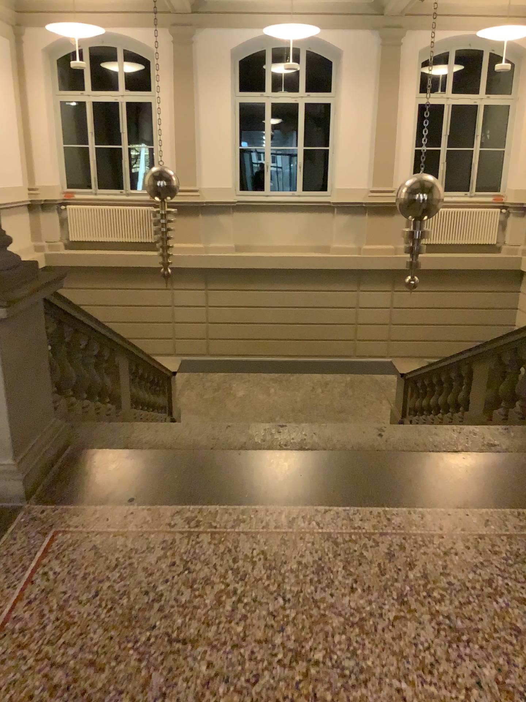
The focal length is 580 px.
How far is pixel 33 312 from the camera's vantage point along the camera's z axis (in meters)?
2.55

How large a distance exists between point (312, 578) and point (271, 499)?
1.91ft

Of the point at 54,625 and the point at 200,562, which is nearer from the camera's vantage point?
the point at 54,625

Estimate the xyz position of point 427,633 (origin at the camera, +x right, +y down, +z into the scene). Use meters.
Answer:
(0.51, 0.90, 1.80)

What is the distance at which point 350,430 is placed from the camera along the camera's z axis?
3.26 metres

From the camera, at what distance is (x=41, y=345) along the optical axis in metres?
2.64

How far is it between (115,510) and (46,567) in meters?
0.41

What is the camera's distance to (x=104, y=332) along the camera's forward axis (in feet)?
13.8

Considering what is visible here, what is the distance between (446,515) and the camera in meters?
2.44

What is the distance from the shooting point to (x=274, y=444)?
3023mm

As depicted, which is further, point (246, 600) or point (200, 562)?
point (200, 562)

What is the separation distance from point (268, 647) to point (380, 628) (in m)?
0.36

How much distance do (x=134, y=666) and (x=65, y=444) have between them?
152 centimetres

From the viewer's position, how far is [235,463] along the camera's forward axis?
2836 mm

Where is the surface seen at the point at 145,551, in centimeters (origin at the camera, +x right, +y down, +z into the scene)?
(-44, 78, 218)

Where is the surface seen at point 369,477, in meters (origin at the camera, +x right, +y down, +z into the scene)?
(0.51, 0.63, 2.74)

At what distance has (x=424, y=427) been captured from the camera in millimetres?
3293

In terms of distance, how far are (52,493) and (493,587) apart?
1.82 meters

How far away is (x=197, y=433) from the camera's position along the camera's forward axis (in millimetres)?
3197

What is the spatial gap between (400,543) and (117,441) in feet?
5.06
